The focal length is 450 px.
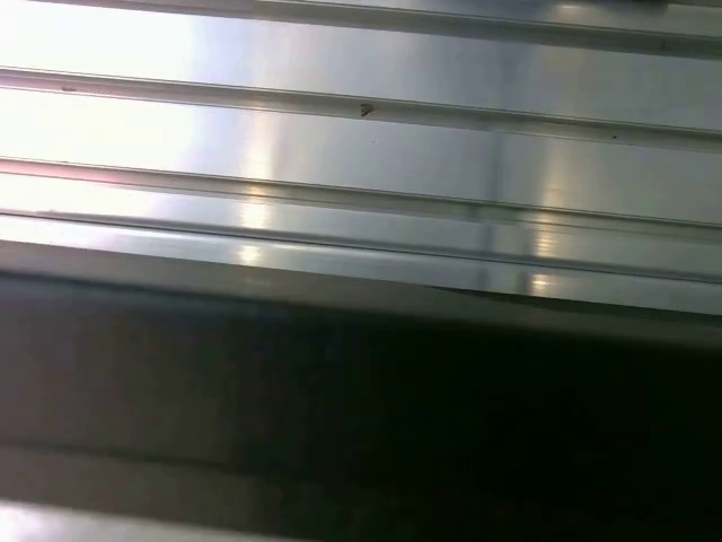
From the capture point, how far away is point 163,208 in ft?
0.672

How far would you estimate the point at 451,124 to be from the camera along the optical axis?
0.654 feet

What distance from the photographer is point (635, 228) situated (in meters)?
0.201

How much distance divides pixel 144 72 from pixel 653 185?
0.760ft

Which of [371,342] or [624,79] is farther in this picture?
[624,79]

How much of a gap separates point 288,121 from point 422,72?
0.209ft

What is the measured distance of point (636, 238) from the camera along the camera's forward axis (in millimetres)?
203

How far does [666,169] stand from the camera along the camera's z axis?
19.6cm

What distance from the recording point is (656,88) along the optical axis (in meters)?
0.194

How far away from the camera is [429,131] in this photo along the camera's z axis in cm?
20.0

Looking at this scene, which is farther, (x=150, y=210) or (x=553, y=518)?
(x=150, y=210)

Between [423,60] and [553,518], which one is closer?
[553,518]

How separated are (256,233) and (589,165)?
15.4 cm

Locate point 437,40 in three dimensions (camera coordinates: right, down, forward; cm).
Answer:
(3.5, -10.6, 19.7)

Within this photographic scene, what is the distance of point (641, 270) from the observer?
20.4 centimetres

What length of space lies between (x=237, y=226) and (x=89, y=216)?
7.0 centimetres

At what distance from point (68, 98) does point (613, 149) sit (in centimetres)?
24.5

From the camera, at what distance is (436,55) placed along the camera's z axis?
0.197 meters

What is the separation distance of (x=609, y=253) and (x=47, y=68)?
0.267 m

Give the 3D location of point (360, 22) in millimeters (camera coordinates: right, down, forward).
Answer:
(1, -114, 198)

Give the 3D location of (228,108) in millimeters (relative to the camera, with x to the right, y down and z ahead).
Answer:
(-59, -76, 201)
